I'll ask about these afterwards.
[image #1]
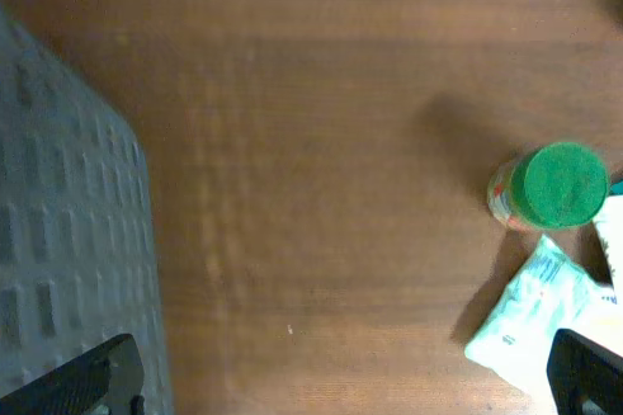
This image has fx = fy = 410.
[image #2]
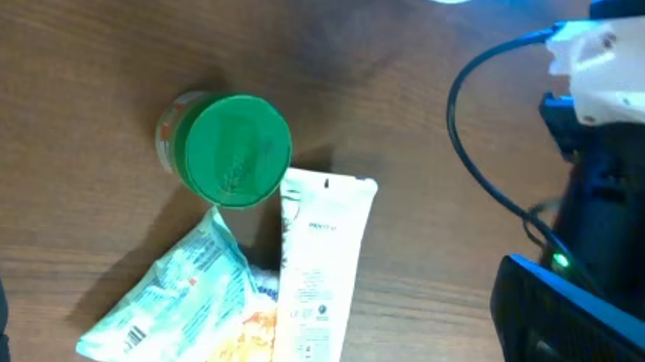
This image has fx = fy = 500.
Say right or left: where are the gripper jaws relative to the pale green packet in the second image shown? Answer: Right.
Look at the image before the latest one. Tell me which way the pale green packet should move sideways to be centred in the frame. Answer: Left.
